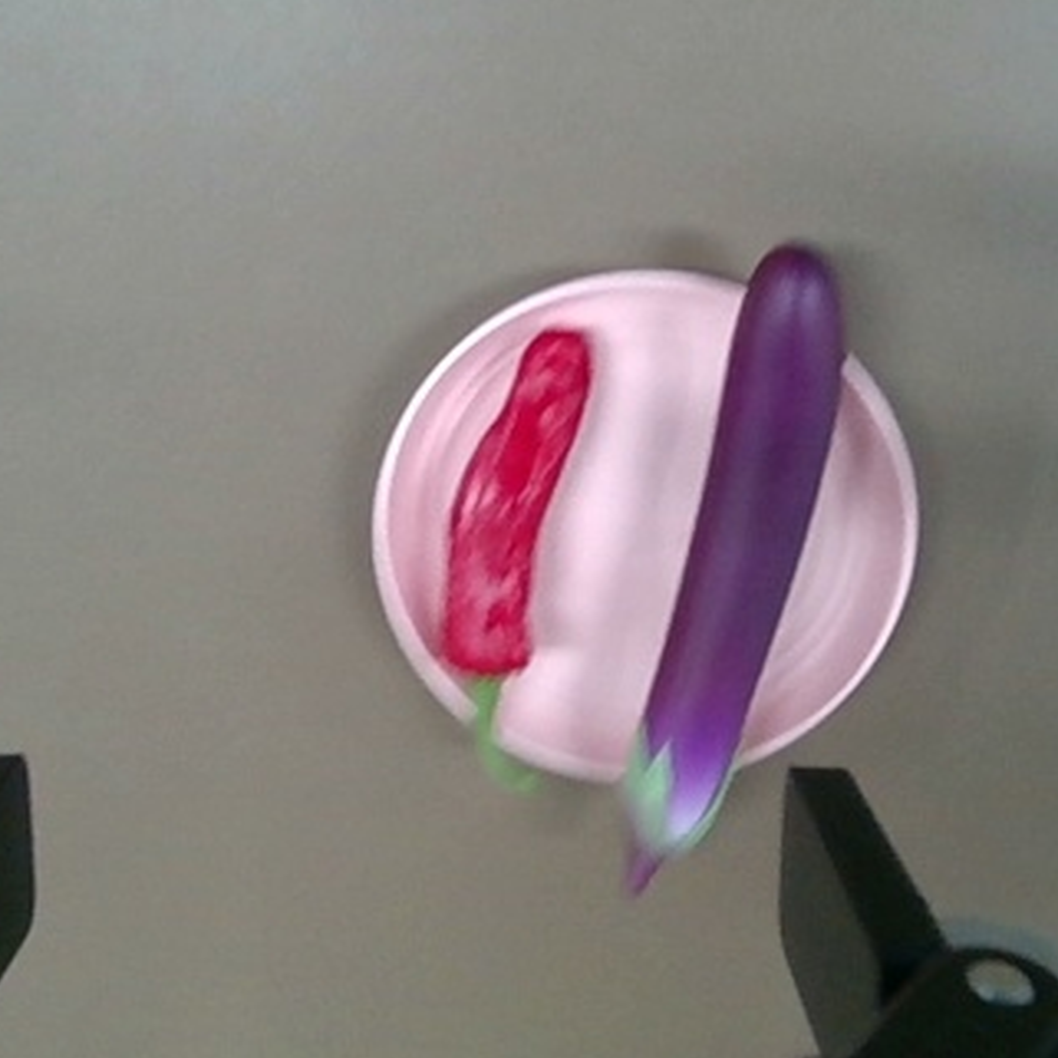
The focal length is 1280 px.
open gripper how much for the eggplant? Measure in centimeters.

Around 3.7 cm

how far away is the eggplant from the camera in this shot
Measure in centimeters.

Around 43.1 cm

